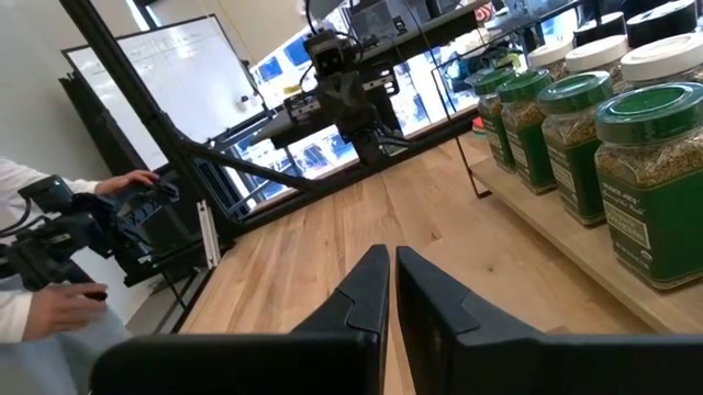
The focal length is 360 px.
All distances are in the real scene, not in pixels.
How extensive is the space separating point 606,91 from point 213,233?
2.282 ft

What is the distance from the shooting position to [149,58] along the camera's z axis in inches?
106.25

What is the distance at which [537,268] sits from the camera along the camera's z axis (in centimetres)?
32.0

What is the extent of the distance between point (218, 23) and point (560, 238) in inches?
142.43

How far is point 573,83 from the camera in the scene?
0.818 ft

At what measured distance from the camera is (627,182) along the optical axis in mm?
189

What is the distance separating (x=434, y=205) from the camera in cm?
51.0

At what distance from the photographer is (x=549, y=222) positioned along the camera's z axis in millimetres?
299

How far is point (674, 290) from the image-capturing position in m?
0.199

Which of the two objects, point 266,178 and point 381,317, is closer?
point 381,317

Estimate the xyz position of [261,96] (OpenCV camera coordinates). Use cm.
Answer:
(-93.3, -99.6, 344.6)

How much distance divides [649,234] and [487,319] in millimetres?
186

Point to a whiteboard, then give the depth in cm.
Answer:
[209,76], 307.0 cm

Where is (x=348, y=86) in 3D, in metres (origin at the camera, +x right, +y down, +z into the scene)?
(-0.014, -0.172, 0.543)

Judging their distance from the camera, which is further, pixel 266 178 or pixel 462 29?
pixel 462 29

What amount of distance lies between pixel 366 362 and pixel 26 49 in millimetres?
3279

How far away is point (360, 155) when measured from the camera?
2.472 feet

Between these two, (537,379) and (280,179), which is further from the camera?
(280,179)
